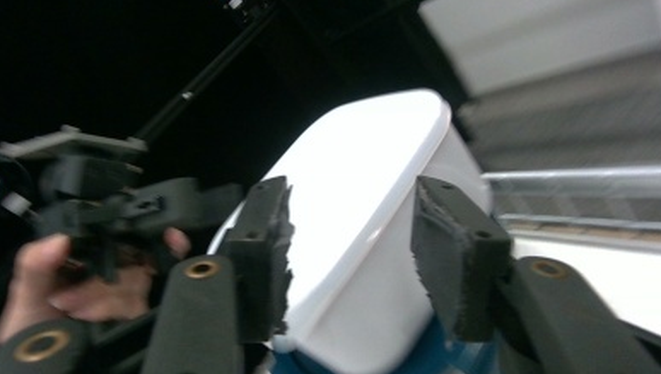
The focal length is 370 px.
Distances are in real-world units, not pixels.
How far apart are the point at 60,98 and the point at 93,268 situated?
45.17 inches

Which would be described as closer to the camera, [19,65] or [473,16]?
[19,65]

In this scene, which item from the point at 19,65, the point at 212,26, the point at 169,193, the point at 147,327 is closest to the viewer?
the point at 147,327

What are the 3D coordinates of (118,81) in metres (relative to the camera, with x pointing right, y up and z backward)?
(-0.705, 0.353, -1.208)

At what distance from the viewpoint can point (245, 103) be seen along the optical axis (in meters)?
1.373

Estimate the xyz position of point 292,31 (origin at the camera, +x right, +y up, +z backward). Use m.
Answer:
(-0.149, 0.616, -1.462)

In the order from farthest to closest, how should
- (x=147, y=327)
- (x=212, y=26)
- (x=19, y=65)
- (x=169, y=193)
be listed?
1. (x=212, y=26)
2. (x=19, y=65)
3. (x=169, y=193)
4. (x=147, y=327)

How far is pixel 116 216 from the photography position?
23.0 centimetres

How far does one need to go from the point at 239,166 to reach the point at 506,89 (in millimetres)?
1141

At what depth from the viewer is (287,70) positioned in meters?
1.456

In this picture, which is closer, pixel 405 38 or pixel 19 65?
pixel 19 65

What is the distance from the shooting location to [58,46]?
1.126 meters

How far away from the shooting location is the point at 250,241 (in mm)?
75

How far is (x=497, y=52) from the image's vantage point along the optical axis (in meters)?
1.471

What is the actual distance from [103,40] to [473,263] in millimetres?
1440

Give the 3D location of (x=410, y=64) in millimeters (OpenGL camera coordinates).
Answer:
(323, 496, -1503)

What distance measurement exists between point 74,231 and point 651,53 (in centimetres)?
155.8

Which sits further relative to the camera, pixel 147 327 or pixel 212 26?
pixel 212 26

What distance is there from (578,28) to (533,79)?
25.6cm

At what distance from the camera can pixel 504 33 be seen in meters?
1.397

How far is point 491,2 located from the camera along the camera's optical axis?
1.341m

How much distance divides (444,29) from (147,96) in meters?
1.187

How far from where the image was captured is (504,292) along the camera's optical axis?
70 mm
